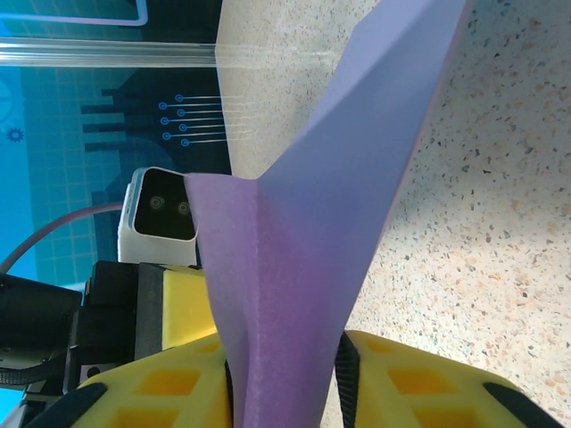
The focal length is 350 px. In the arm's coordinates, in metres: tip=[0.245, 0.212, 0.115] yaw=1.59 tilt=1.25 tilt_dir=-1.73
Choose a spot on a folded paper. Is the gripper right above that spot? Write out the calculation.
Folded paper: pixel (303, 233)
Spot straight below the gripper: right of the picture
Error right in the picture ~ 0.004 m
Error up in the picture ~ 0.033 m
Picture right, in the arm's axes = (cos(yaw), sin(yaw)) = (cos(1.59), sin(1.59)) = (-0.019, 1.000)
Picture up, in the arm's axes = (-sin(yaw), cos(yaw)) = (-1.000, -0.019)
Move = error right * picture right + error up * picture up = 0.004 * (-0.019, 1.000) + 0.033 * (-1.000, -0.019) = (-0.033, 0.003) m
New position = tip + move = (0.245, 0.212) + (-0.033, 0.003) = (0.212, 0.215) m
Distance to move = sqrt((-0.033)**2 + 0.003**2) = 0.033 m
Lined up (within 0.02 m)? 0.033 >= 0.02, so no
